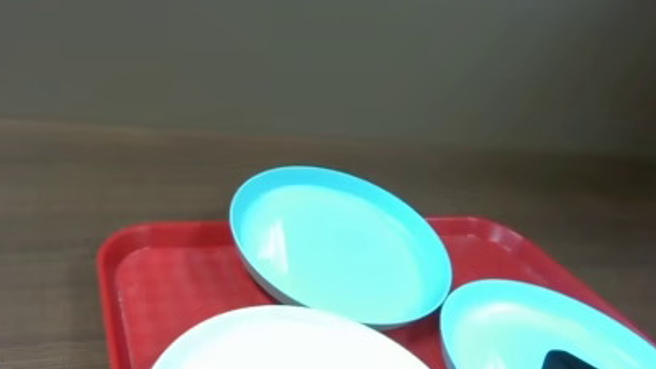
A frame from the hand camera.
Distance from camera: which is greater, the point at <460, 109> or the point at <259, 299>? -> the point at <460, 109>
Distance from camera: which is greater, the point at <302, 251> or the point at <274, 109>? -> the point at <274, 109>
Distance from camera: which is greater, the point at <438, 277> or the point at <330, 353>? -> the point at <438, 277>
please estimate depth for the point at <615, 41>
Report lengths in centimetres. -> roughly 82.6 cm
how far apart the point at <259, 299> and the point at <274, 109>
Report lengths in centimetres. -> roughly 32.7 cm
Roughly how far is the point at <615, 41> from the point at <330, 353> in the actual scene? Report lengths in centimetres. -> roughly 71.5 cm
